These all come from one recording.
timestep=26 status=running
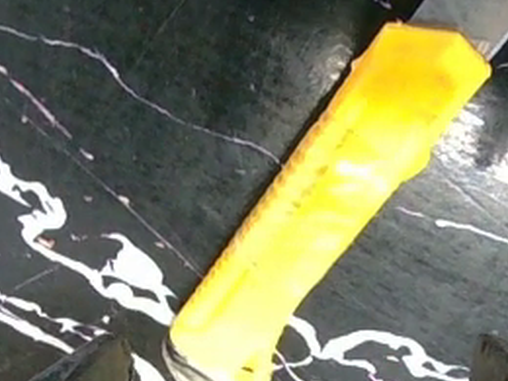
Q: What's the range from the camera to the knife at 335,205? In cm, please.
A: 17.1 cm
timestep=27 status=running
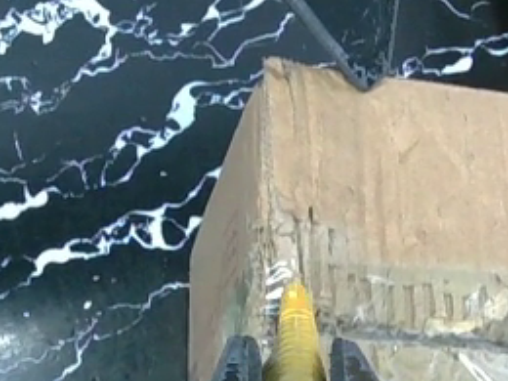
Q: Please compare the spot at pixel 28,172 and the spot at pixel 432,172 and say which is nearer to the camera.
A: the spot at pixel 432,172
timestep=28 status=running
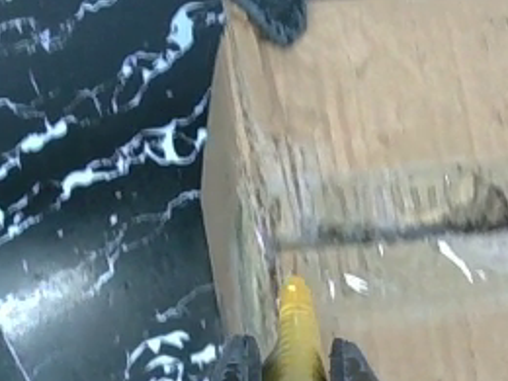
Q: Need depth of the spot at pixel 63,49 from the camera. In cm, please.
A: 47.7 cm
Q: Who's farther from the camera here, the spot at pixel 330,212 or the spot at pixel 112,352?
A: the spot at pixel 112,352
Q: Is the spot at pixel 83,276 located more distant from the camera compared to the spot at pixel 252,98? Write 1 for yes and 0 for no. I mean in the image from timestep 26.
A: 1
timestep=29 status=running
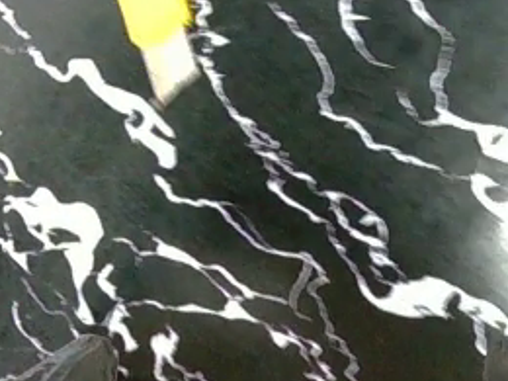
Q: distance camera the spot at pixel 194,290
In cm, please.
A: 29.9 cm
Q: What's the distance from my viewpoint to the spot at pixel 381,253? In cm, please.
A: 28.0 cm
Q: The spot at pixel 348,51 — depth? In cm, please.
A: 27.0 cm
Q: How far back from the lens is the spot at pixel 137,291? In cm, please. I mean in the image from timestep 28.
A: 43.0 cm
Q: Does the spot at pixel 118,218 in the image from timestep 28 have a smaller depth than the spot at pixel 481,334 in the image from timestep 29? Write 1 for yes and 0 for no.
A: 0
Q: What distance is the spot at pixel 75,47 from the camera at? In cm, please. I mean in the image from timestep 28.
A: 47.8 cm
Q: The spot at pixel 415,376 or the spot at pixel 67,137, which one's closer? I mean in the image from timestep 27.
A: the spot at pixel 415,376
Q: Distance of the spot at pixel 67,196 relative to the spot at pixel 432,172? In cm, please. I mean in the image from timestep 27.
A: 23.2 cm
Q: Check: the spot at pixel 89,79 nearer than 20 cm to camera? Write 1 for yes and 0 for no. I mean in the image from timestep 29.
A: 0
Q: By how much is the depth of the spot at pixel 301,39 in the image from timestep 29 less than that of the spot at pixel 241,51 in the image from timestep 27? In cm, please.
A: 20.8 cm
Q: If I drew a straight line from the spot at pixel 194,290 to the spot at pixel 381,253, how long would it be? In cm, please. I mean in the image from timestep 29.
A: 7.4 cm
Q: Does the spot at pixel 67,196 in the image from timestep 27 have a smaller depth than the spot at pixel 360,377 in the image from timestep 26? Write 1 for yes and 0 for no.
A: 0
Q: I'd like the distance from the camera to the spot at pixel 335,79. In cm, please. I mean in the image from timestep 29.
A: 27.3 cm
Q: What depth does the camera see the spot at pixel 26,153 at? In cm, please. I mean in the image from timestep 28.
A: 45.2 cm
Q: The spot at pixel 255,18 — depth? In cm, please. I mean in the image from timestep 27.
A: 49.2 cm
